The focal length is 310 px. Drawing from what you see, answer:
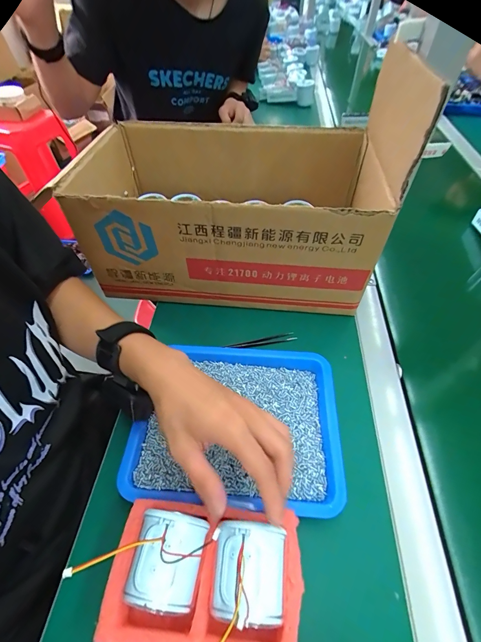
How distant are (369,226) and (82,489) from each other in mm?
434

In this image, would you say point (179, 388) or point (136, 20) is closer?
point (179, 388)

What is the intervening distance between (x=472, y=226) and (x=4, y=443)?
789mm

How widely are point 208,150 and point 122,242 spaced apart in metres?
0.245

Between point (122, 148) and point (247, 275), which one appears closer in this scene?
point (247, 275)

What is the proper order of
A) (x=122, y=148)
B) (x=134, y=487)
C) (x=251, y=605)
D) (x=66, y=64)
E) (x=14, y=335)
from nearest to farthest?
(x=251, y=605) < (x=14, y=335) < (x=134, y=487) < (x=122, y=148) < (x=66, y=64)

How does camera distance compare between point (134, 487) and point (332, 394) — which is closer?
point (134, 487)

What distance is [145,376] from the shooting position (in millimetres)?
269

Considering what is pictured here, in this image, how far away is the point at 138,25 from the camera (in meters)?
0.710

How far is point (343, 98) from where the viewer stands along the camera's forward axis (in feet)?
6.856

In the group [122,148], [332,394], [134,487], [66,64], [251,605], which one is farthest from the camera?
[66,64]

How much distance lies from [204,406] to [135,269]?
0.255m

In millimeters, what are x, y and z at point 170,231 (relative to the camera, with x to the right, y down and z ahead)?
(-82, -106, 362)

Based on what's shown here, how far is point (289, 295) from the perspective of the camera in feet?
1.407

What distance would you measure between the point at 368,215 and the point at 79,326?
0.333m

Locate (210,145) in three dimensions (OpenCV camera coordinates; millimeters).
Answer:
(-49, -287, 503)

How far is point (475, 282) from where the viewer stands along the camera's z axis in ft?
1.878

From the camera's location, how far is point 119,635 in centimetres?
21.7

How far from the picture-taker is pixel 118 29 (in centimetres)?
71.4

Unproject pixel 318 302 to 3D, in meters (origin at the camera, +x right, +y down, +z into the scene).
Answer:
(0.110, -0.027, 0.432)

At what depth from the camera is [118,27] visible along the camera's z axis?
711 mm

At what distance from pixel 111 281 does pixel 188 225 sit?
6.42 inches

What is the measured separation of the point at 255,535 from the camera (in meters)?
0.233
